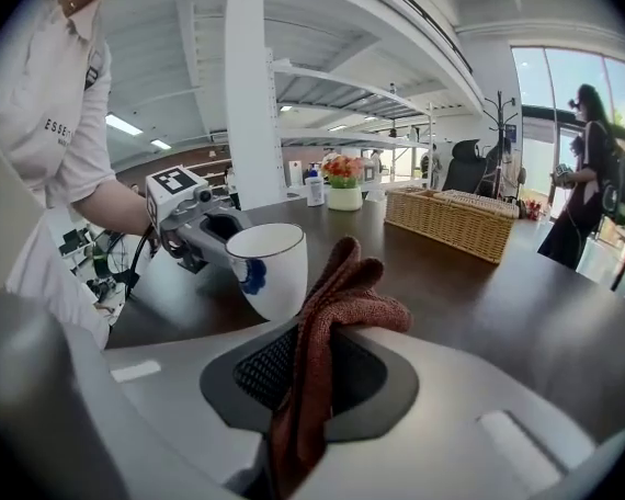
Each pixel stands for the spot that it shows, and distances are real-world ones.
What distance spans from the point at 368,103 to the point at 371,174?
0.781 meters

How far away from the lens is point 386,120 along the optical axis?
178.7cm

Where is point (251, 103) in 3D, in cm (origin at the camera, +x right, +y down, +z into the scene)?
(-30.5, -70.8, 60.9)

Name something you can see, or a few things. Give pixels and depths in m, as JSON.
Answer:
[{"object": "cloth", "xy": [340, 296], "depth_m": 0.095}, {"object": "mug", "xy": [266, 268], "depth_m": 0.129}]

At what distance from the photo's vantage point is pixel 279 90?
3.110ft

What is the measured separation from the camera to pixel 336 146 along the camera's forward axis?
5.040 ft

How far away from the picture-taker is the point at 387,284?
8.95 inches

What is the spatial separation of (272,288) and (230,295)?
5.01 inches

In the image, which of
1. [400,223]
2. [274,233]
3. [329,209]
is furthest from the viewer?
[329,209]

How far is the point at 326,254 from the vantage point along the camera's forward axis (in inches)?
12.41

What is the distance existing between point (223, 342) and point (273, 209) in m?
0.653

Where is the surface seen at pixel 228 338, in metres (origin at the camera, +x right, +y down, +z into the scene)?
(-0.040, 0.043, 0.071)

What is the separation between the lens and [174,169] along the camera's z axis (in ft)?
0.639

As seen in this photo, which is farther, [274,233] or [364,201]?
[364,201]

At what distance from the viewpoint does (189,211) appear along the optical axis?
0.194 meters

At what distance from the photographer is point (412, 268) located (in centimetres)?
25.2

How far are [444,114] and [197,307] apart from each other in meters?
5.426

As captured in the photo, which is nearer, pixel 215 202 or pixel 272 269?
pixel 272 269
